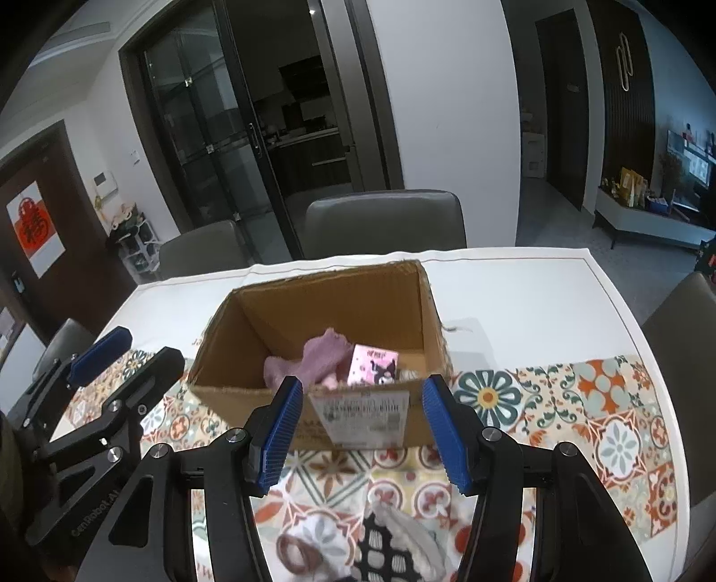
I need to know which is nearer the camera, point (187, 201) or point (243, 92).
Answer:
point (243, 92)
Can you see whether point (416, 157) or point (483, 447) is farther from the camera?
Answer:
point (416, 157)
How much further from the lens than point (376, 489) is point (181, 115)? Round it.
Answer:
85 cm
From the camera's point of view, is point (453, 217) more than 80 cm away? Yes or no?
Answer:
no
